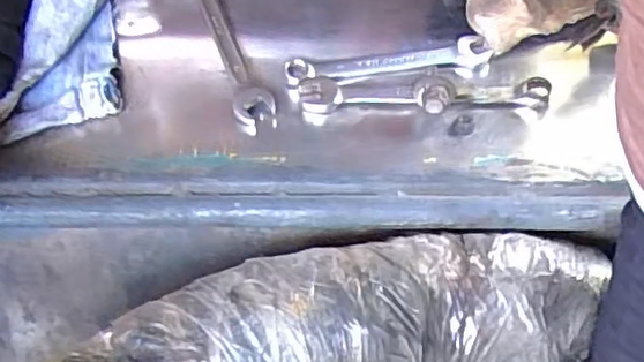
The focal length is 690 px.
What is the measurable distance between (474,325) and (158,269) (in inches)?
7.50

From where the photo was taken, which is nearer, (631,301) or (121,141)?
(631,301)

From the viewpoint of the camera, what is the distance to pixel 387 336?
31.9cm

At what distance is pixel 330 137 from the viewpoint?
1.296 ft

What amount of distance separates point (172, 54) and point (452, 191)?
198mm

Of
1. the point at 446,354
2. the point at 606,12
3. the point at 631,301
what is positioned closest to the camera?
the point at 631,301

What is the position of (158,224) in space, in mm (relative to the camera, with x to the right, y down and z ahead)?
(-88, 23, 369)

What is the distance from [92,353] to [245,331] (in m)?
0.069

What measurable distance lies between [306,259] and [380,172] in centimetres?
6.4

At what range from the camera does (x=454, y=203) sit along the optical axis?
362mm

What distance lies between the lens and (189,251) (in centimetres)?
40.6

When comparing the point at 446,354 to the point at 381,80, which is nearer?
the point at 446,354

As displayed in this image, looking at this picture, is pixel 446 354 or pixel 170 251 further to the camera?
pixel 170 251

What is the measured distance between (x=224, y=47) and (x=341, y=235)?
0.138m

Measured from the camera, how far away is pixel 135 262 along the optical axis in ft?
1.348

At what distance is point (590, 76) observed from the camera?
1.472ft

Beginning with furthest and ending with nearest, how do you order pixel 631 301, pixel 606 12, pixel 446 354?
pixel 606 12, pixel 446 354, pixel 631 301

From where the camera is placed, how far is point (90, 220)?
370 mm

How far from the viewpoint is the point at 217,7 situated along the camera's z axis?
0.445 metres

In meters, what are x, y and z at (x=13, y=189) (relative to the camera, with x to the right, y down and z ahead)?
(-0.169, 0.005, 0.377)

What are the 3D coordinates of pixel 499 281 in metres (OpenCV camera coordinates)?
(0.086, 0.049, 0.334)

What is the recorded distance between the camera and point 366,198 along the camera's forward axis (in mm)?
364

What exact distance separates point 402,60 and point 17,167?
234 mm
